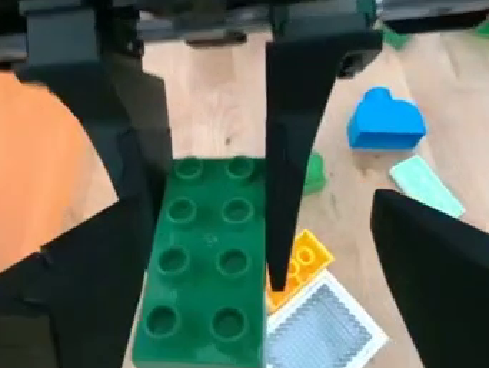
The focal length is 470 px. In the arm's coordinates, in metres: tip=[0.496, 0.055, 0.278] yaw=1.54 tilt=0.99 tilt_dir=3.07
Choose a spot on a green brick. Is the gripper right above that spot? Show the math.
Green brick: pixel (200, 332)
Going straight down, the gripper lands at: (247, 243)
Error right in the picture ≈ -0.012 m
Error up in the picture ≈ -0.023 m
Picture right, in the arm's axes = (cos(yaw), sin(yaw)) = (cos(1.54), sin(1.54)) = (0.031, 1.000)
Picture up, in the arm's axes = (-sin(yaw), cos(yaw)) = (-1.000, 0.031)
Move = error right × picture right + error up × picture up = -0.012 × (0.031, 1.000) + (-0.023) × (-1.000, 0.031) = (0.023, -0.013) m
Target = tip + move = (0.496, 0.055) + (0.023, -0.013) = (0.519, 0.042) m
Length of the move = √(0.023² + (-0.013)²) = 0.026 m
Lined up (within 0.02 m)? 0.026 ≥ 0.02, so no
